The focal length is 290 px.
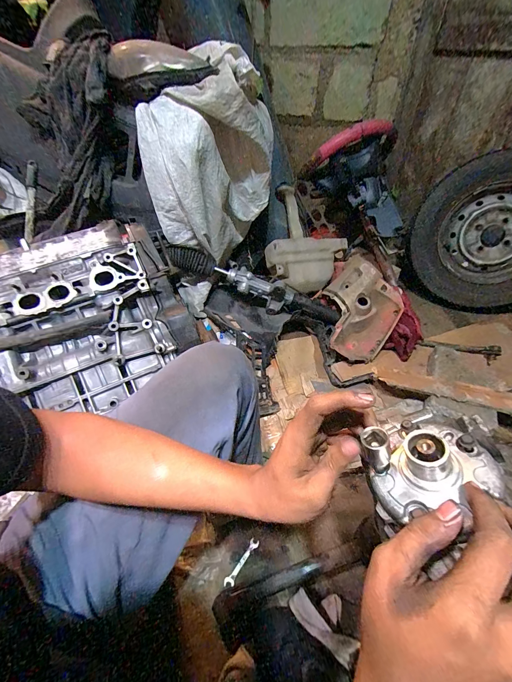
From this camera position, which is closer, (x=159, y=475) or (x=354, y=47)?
(x=159, y=475)

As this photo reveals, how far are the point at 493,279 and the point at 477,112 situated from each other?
59.3 cm

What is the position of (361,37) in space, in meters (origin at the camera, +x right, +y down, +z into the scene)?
(0.363, -1.045, 1.010)

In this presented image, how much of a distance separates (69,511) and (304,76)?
4.839 ft

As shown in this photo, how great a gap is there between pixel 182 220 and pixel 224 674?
1.009 metres

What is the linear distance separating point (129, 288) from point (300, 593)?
73.2 centimetres

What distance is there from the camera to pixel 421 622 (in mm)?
164

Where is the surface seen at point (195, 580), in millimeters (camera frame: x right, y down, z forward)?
(-130, 513, 628)

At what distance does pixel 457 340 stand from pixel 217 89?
3.454ft

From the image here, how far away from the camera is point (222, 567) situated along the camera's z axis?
64.3cm

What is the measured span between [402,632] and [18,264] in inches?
33.03

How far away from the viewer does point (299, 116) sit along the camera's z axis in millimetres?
1184

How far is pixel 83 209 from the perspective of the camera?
845 mm

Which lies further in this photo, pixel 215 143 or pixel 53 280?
pixel 215 143

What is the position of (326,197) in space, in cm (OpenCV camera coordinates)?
(25.8, -52.6, 107.4)

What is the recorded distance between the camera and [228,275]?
95.0 cm

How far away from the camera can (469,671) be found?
0.498 ft

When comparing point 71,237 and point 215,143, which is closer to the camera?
point 71,237

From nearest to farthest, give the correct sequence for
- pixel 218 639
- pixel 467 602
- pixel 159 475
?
pixel 467 602
pixel 159 475
pixel 218 639

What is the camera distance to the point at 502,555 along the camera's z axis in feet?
0.520

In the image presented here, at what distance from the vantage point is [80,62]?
70.5cm

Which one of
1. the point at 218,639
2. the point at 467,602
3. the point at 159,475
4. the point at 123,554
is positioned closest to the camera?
the point at 467,602

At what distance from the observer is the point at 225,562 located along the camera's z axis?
0.651m
